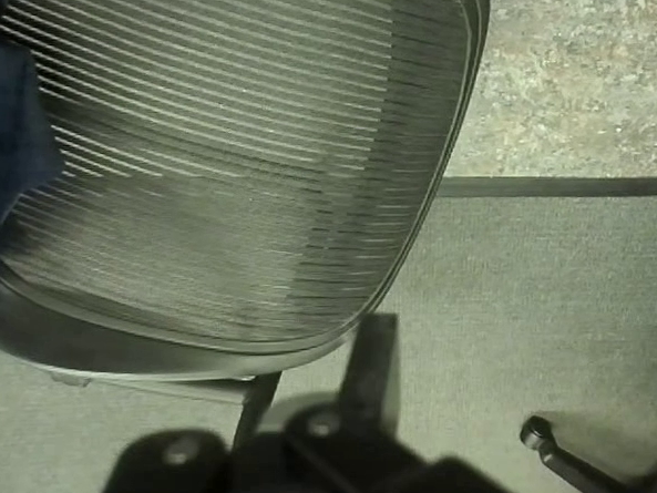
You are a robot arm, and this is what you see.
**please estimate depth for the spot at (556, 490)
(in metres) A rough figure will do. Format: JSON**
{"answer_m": 1.7}

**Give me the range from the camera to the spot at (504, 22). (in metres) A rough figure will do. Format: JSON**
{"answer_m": 1.1}

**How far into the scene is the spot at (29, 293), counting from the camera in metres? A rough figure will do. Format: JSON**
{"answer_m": 0.8}

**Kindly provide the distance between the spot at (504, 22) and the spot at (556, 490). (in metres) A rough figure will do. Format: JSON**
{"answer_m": 1.1}

